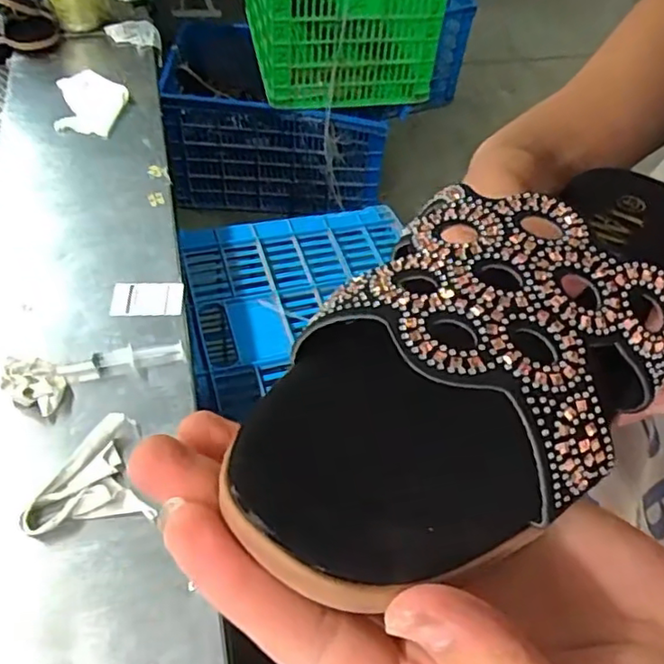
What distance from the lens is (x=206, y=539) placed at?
152 mm

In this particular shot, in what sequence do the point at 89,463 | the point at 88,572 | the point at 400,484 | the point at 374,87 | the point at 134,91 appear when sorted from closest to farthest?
the point at 400,484, the point at 88,572, the point at 89,463, the point at 134,91, the point at 374,87

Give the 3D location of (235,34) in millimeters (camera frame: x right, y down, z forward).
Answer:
(-345, -1068, 2201)

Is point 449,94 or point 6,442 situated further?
point 449,94

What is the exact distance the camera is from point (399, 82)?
5.717ft

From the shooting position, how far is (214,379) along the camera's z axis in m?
0.788

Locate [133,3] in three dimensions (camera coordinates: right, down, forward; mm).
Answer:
(-405, -669, 1246)

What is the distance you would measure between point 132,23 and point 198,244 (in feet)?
1.769

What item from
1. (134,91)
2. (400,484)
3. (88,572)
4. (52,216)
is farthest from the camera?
(134,91)

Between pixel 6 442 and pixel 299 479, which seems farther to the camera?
pixel 6 442

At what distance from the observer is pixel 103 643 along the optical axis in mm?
494

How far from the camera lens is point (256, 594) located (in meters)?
0.148

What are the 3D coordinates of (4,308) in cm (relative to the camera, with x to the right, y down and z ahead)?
(-37.9, -2.7, 70.9)

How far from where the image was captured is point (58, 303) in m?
0.716

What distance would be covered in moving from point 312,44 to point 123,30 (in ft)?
1.991

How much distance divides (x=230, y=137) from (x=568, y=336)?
187.6 centimetres

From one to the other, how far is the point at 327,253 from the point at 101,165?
1.187 feet

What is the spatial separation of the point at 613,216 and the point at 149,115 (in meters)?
0.886

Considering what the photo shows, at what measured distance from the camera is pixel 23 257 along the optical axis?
30.18 inches

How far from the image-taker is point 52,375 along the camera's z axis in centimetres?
64.6

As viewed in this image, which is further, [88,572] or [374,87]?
[374,87]

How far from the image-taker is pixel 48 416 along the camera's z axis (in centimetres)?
62.8

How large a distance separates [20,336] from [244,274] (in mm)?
342
